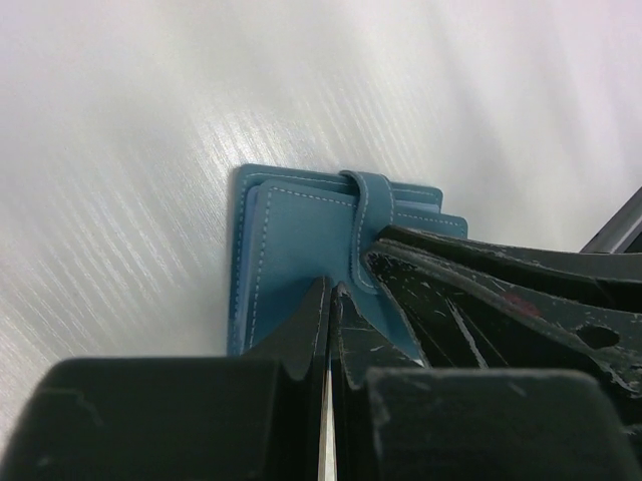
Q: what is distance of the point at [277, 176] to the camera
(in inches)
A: approx. 6.0 in
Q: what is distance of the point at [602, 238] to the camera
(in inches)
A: approx. 11.0 in
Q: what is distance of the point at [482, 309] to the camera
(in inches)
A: approx. 5.1 in
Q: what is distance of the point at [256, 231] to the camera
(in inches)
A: approx. 5.6 in
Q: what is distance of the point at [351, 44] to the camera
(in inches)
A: approx. 6.6 in
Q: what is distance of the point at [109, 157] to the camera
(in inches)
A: approx. 5.0 in
